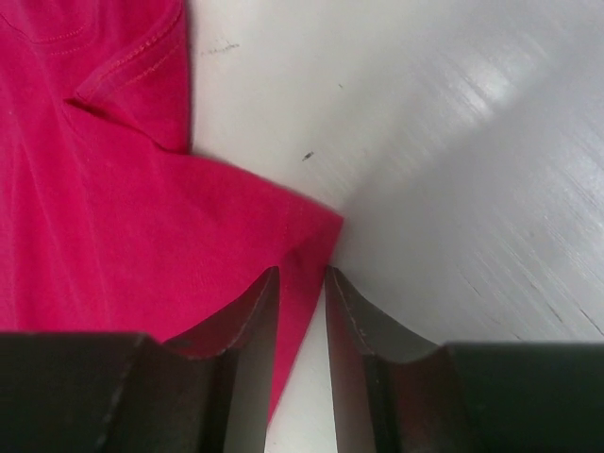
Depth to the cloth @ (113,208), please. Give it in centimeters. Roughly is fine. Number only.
18
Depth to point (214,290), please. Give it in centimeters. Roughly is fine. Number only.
18
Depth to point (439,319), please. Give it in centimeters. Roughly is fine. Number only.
13
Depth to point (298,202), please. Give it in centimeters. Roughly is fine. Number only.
14
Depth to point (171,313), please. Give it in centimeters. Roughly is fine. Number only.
20
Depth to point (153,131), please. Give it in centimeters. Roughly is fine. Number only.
16
